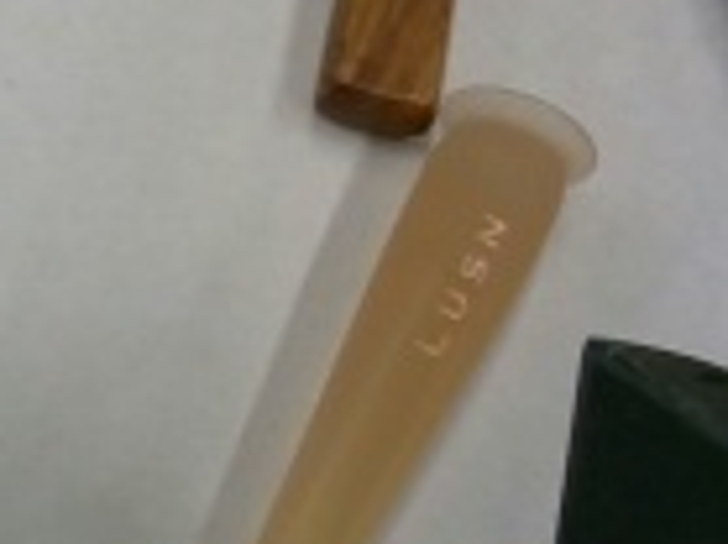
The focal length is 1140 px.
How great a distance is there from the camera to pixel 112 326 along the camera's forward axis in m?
0.147

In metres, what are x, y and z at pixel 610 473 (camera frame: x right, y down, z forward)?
(0.019, 0.016, 0.096)

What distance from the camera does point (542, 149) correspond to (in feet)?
0.503

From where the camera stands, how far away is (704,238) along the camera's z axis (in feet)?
0.580

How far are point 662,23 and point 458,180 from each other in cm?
5.4

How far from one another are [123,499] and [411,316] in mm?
42

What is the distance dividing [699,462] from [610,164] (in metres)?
0.094

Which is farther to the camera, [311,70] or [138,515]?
[311,70]

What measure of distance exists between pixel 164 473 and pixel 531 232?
0.055 m

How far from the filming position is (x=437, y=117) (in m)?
0.170

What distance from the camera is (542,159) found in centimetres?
15.2

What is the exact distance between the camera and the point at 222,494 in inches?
5.71

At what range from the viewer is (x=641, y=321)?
0.558 ft

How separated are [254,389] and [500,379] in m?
0.034

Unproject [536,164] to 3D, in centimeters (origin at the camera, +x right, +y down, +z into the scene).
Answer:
(2.0, -1.3, 15.1)

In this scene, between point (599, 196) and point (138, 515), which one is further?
point (599, 196)

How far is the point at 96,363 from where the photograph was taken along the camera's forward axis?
145 millimetres

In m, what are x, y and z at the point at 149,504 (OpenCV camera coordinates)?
(-0.027, 0.030, 0.142)

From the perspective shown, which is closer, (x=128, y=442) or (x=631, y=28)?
(x=128, y=442)

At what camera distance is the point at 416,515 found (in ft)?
0.499

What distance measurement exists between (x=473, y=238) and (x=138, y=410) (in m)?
0.047
